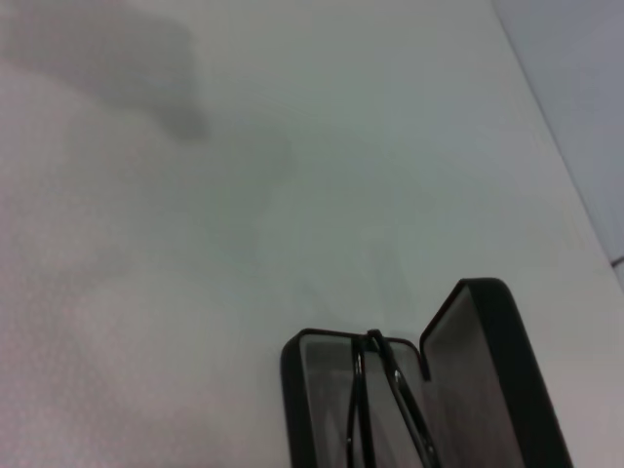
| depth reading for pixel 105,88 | 11.5 inches |
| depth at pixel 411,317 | 12.8 inches |
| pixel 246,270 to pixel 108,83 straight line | 4.5 inches |
